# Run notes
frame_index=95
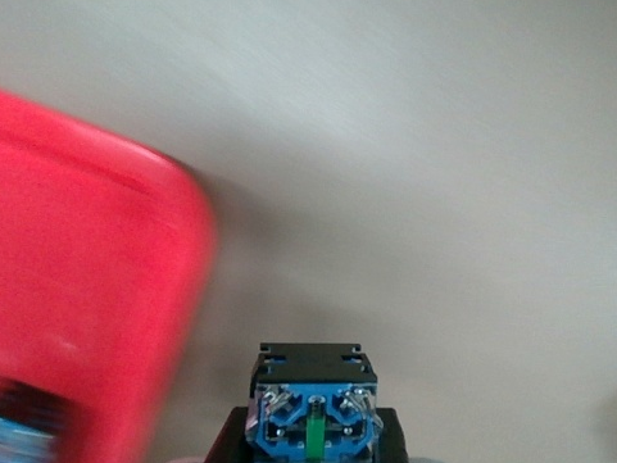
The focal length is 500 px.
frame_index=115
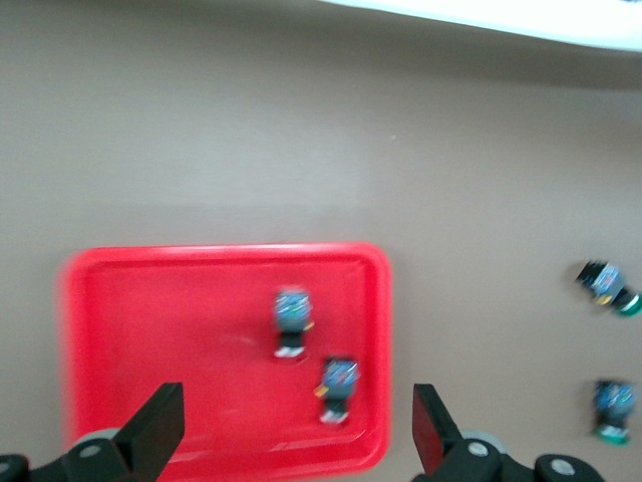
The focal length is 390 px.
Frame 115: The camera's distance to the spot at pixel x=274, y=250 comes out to 40.8 cm.
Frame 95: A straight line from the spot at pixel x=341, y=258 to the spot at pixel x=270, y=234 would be 3.8 cm long.
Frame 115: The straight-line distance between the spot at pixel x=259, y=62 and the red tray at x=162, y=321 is 29.7 cm.
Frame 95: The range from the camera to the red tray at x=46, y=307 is 24.1 cm.
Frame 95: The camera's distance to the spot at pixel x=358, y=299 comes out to 25.5 cm.
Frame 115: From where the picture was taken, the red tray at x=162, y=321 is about 41.5 cm away.
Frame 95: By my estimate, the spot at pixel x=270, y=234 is 24.4 cm from the camera.
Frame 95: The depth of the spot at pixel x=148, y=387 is 22.7 cm.
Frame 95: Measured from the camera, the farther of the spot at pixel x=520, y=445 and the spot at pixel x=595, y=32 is the spot at pixel x=520, y=445.
